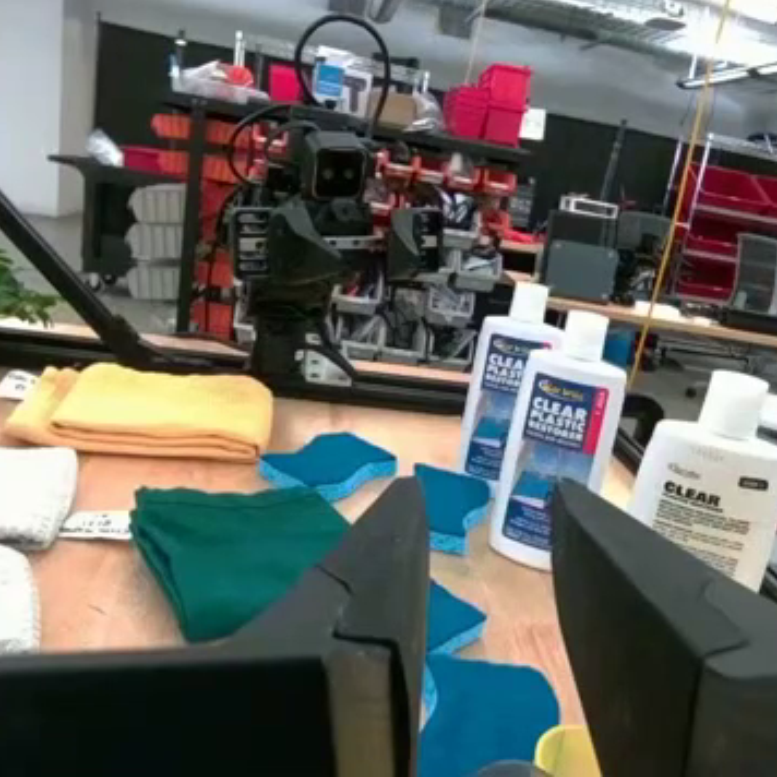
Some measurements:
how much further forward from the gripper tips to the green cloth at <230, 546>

10.3 in

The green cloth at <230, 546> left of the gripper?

Yes

